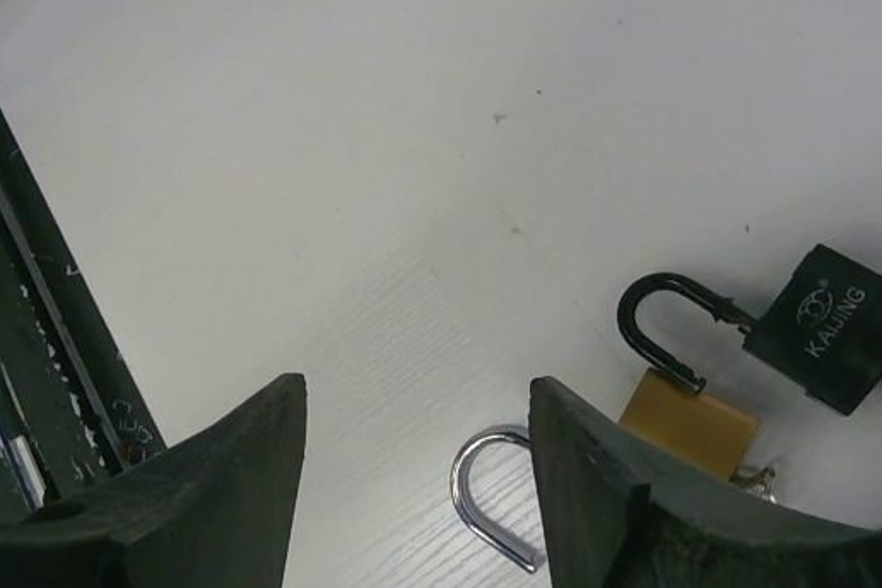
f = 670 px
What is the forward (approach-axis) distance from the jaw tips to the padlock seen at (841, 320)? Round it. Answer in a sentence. The remaining forward travel before the fingers are even with the padlock seen at (841, 320) is 8 cm.
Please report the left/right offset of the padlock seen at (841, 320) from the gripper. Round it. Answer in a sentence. The off-center distance of the padlock seen at (841, 320) from the gripper centerline is 17 cm to the right.
